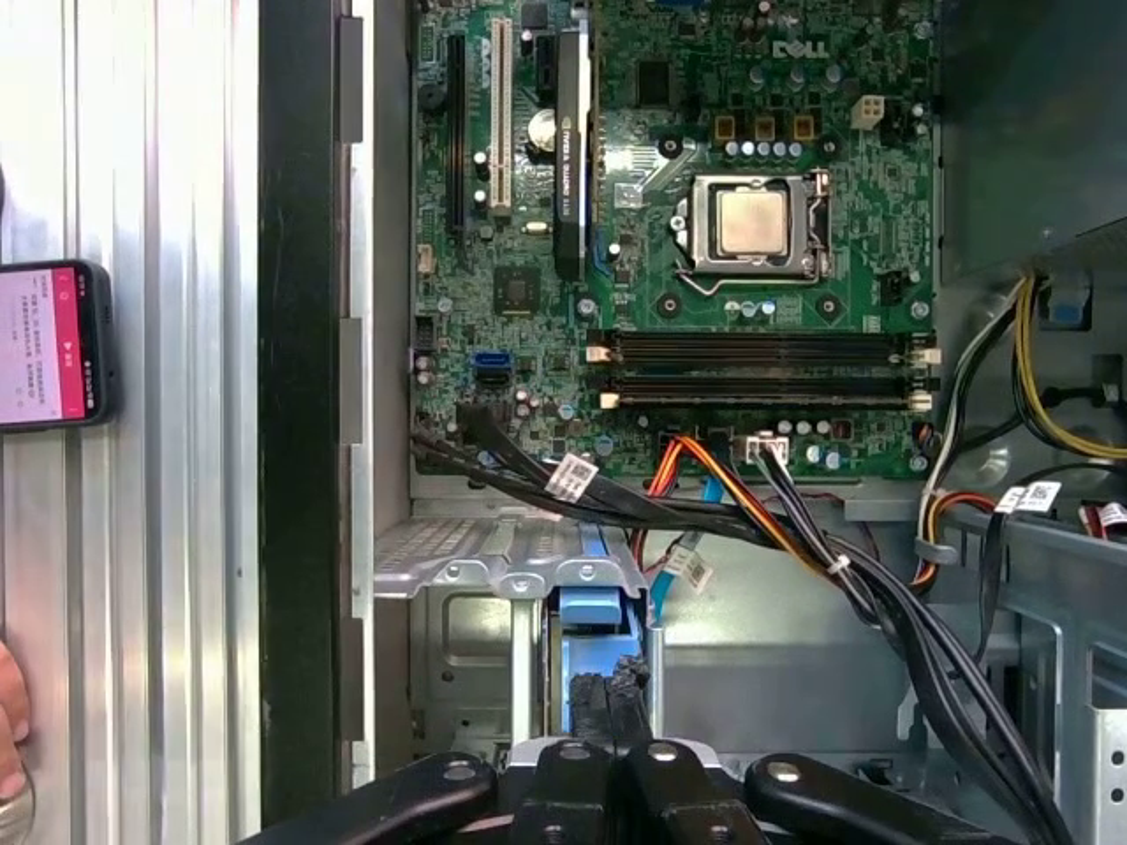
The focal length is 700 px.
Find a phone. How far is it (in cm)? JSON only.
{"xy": [51, 342], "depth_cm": 32.8}
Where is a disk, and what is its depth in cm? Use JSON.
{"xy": [589, 653], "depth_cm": 18.7}
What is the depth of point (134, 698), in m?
0.346
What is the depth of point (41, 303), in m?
0.328
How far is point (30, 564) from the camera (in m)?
0.343
